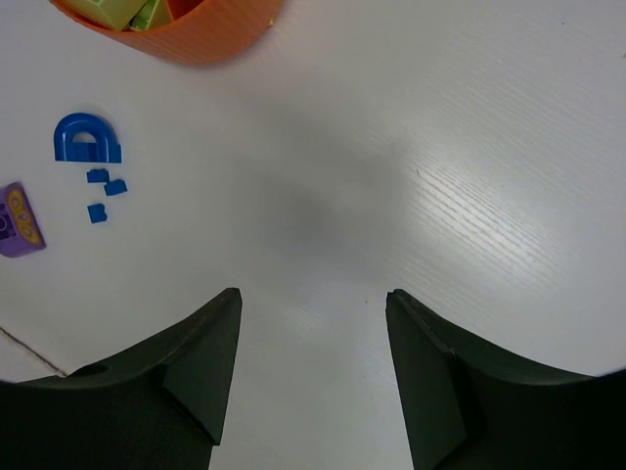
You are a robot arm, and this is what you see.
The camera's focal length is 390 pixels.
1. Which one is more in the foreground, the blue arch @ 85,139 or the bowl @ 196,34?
The bowl
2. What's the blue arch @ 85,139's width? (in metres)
~0.049 metres
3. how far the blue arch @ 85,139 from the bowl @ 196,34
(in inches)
~6.5 inches
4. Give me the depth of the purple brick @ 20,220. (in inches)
~13.1 inches
